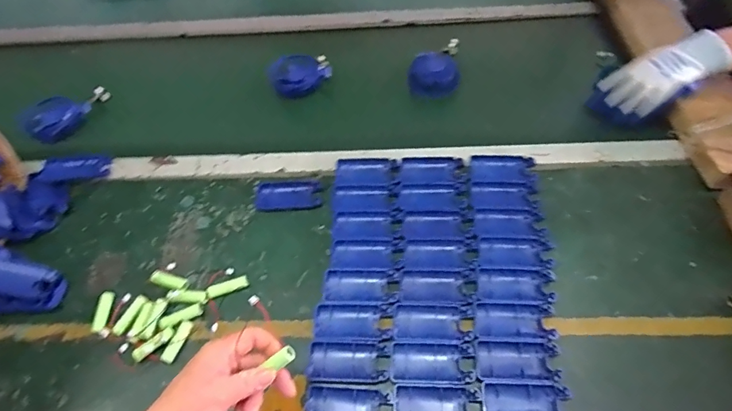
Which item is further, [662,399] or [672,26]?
[672,26]

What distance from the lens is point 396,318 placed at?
524 mm

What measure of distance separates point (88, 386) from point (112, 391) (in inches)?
1.19

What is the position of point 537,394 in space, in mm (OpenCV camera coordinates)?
(188, 207, 472)

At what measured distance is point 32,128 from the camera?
73.1 cm

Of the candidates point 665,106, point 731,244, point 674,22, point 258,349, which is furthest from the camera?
point 674,22

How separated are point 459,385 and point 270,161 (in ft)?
1.384

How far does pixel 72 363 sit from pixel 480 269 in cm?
51.3

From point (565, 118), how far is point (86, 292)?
0.954 meters

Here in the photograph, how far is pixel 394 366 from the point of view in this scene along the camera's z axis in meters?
0.496

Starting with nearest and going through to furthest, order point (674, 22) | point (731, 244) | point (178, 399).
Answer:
point (178, 399), point (731, 244), point (674, 22)

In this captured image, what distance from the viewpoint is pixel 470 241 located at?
57.3cm

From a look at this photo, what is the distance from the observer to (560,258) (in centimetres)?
55.8

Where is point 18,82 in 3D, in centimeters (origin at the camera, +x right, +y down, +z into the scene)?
(-69.9, -24.7, 86.8)

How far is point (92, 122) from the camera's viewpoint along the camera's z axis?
803mm

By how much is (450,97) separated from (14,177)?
793mm

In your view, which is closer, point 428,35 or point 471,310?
point 471,310

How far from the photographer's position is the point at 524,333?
505 millimetres

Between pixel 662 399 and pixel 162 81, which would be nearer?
pixel 662 399

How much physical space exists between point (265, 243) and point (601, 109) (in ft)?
1.792

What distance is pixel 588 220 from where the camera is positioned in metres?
0.585

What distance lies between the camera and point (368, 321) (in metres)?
0.526

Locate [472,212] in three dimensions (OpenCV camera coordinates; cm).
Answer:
(14.7, 1.0, 59.6)
